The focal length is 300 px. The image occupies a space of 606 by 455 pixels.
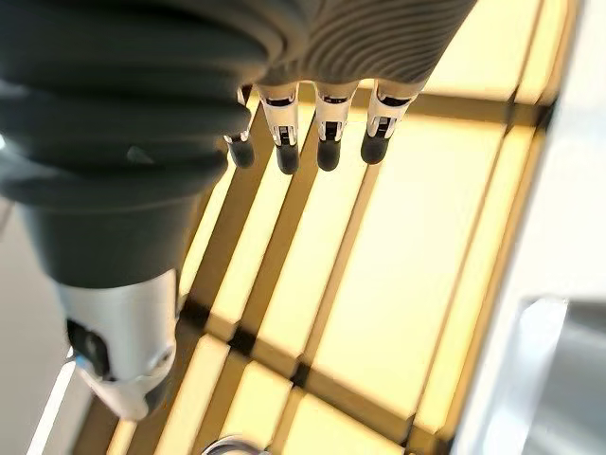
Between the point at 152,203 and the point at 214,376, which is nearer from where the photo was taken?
the point at 152,203

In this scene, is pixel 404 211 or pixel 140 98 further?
pixel 404 211

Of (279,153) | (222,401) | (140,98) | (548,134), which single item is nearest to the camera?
(140,98)

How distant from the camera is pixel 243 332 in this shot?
2.820 ft

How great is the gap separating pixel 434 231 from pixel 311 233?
0.30 metres

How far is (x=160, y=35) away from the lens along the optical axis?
0.158 feet

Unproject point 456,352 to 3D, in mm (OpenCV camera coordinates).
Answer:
(366, 240, 654)

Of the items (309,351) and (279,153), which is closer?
(279,153)

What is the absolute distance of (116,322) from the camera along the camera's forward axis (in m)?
0.07

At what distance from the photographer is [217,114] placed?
0.06 metres

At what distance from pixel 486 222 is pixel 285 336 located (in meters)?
0.56

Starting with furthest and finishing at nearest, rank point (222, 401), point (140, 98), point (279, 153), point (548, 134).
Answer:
point (222, 401)
point (548, 134)
point (279, 153)
point (140, 98)

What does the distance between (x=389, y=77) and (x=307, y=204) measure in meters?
0.74

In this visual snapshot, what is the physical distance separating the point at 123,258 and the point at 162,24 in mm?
44

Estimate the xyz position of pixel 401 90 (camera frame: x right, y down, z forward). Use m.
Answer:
(0.043, -0.058, 0.115)

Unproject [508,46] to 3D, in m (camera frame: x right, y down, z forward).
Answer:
(0.516, -0.457, 0.696)

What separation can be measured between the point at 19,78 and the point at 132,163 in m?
0.02

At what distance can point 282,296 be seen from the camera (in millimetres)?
828

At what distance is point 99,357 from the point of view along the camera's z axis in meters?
0.07

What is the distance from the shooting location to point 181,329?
93.4 centimetres

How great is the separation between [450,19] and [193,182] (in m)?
0.08

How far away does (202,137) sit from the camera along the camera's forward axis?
63mm

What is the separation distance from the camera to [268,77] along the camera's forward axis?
4.05 inches
